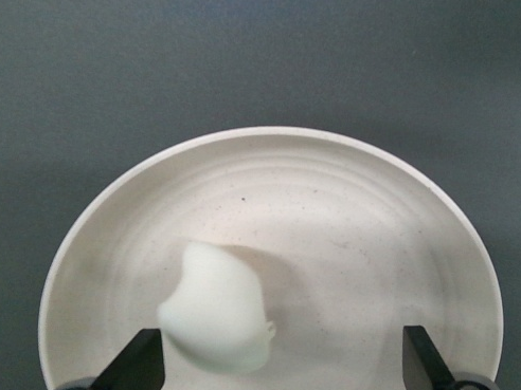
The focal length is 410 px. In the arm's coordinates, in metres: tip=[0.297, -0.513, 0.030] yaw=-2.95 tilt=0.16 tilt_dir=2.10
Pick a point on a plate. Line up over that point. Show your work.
Plate: at (362, 252)
Going straight down, the gripper lands at: (285, 309)
Offset right in the picture: about 0.037 m
Offset up in the picture: about 0.028 m
Picture right, in the arm's axes = (cos(yaw), sin(yaw)) = (cos(-2.95), sin(-2.95)) = (-0.982, -0.190)
Picture up, in the arm's axes = (-sin(yaw), cos(yaw)) = (0.190, -0.982)
Move = offset right * picture right + offset up * picture up = 0.037 * (-0.982, -0.190) + 0.028 * (0.190, -0.982) = (-0.031, -0.035) m
New position = tip + move = (0.297, -0.513) + (-0.031, -0.035) = (0.266, -0.548) m
Length of the move = sqrt((-0.031)^2 + (-0.035)^2) = 0.047 m
Lined up before the move (within 0.02 m)? 0.047 >= 0.02, so no
